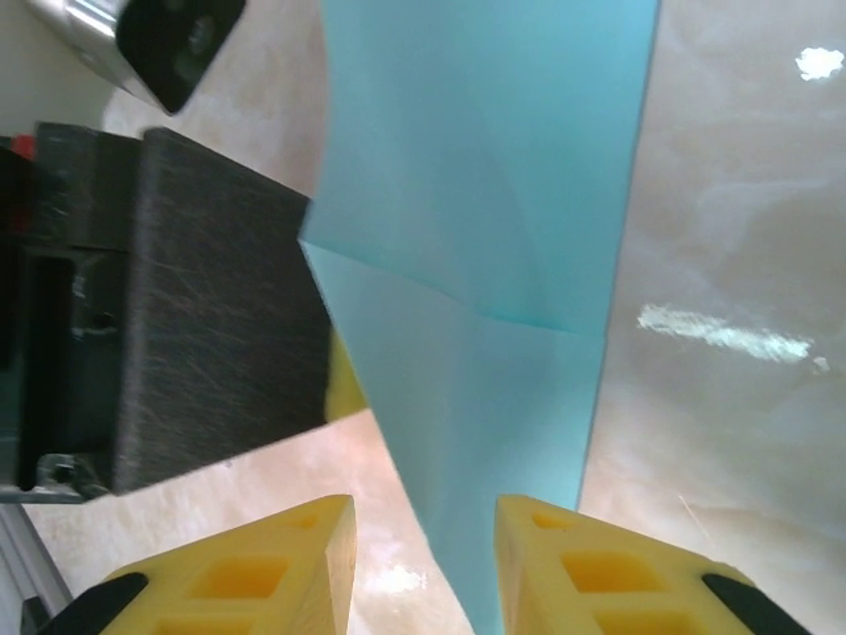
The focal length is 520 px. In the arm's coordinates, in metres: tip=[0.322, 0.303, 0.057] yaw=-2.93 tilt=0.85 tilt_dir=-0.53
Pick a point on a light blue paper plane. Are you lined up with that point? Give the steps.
Light blue paper plane: at (463, 232)
Where the gripper would land, going straight down: (544, 477)
Error right in the image ≈ -0.022 m
Error up in the image ≈ 0.064 m
Image right, in the arm's axes = (cos(yaw), sin(yaw)) = (cos(-2.93), sin(-2.93)) = (-0.978, -0.210)
Image up, in the arm's axes = (-sin(yaw), cos(yaw)) = (0.210, -0.978)
Move = error right × image right + error up × image up = -0.022 × (-0.978, -0.210) + 0.064 × (0.210, -0.978) = (0.035, -0.058) m
Target = tip + move = (0.322, 0.303) + (0.035, -0.058) = (0.357, 0.245) m
Distance to move = √(0.035² + (-0.058)²) = 0.068 m
Lined up (within 0.02 m)? 0.068 ≥ 0.02, so no
